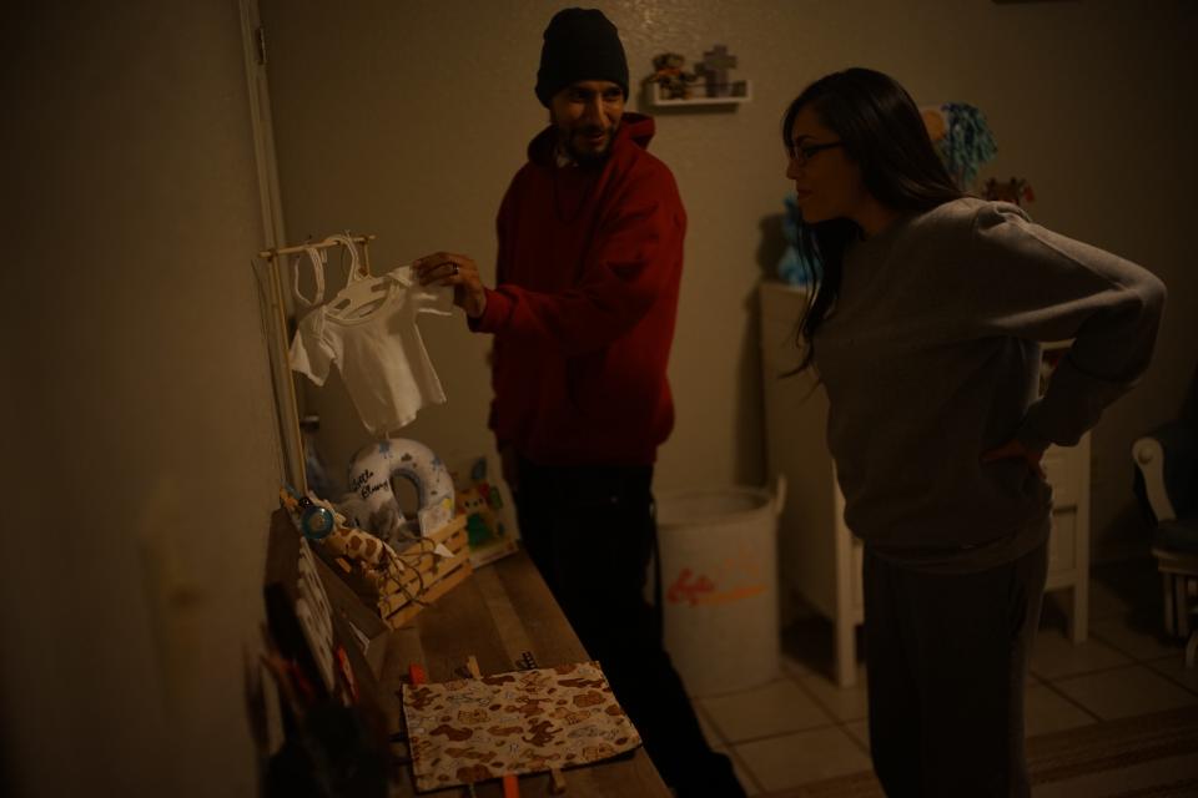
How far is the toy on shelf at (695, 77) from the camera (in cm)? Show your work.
Edge pixels: (641, 83), (748, 82)
Real span ~ 24.9 cm
Span in pixels = sqrt((748 - 641)**2 + (83 - 82)**2) = 107 px
Focal length ~ 1060 px
Depth = focal length * real span / span in pixels = 1060 * 24.9 / 107 = 246.7 cm
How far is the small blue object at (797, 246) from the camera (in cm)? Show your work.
Edge pixels: (794, 194), (794, 286)
Real span ~ 22.5 cm
Span in pixels = 286 - 194 = 92 px
Depth = focal length * real span / span in pixels = 1060 * 22.5 / 92 = 259.2 cm
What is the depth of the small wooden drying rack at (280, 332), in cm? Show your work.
Edge pixels: (349, 233), (281, 483)
Real span ~ 37.1 cm
Span in pixels = sqrt((349 - 281)**2 + (483 - 233)**2) = 259 px
Depth = focal length * real span / span in pixels = 1060 * 37.1 / 259 = 151.8 cm
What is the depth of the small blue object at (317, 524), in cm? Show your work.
Edge pixels: (317, 504), (317, 540)
Real span ~ 4.8 cm
Span in pixels = 540 - 504 = 36 px
Depth = focal length * real span / span in pixels = 1060 * 4.8 / 36 = 141.3 cm
